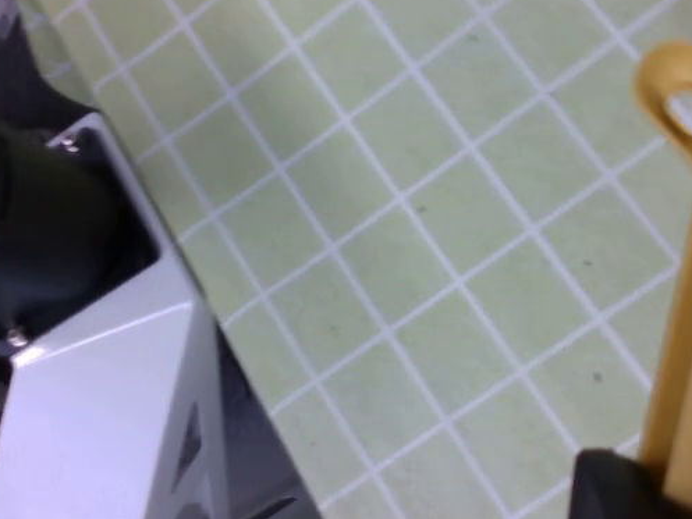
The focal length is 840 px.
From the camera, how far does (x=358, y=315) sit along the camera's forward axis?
0.400 metres

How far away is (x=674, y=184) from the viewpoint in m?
0.363

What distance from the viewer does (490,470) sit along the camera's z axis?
36.7 cm

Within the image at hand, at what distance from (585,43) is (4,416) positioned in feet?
1.121

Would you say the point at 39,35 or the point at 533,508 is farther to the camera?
the point at 39,35

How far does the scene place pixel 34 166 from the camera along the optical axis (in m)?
0.376

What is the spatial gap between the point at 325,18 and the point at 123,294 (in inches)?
6.79

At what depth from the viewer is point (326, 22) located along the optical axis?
1.409 ft

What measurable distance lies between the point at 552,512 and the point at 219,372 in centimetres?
19.8

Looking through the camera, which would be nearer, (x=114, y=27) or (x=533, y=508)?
(x=533, y=508)

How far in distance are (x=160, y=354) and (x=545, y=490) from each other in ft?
0.647

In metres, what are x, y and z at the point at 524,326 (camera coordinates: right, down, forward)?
(0.079, 0.030, 0.372)

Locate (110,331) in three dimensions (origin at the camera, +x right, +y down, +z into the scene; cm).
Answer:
(-11.9, 3.7, 43.3)

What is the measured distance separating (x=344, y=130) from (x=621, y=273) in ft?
0.490

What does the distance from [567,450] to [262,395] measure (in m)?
0.146

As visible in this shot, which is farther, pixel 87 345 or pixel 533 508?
pixel 87 345

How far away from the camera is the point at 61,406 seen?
43.5 cm

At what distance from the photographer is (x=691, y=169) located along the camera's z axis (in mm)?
361

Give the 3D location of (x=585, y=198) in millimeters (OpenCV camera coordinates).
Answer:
(107, -27, 374)

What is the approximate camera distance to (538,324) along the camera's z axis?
1.214 ft

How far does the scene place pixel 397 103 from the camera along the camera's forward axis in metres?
0.410
